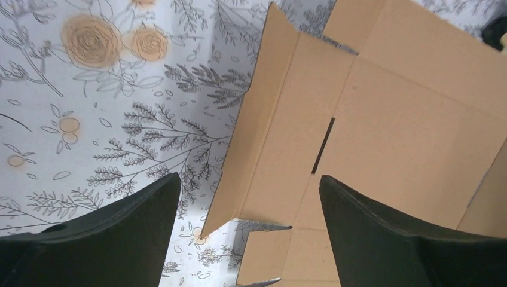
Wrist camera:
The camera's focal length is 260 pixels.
When the cardboard at (x=384, y=118) is dragged toward the photo's centre, which side of it leads, right or left?
Answer: left
Moving the narrow slit at (x=330, y=128) the greatest distance sideways to touch a side border, which border, left or right, would it touch?
Answer: left
If you cut the picture in two and binned the half without the part of the cardboard at (x=384, y=118), which half, right or left, did you bin?
Answer: left
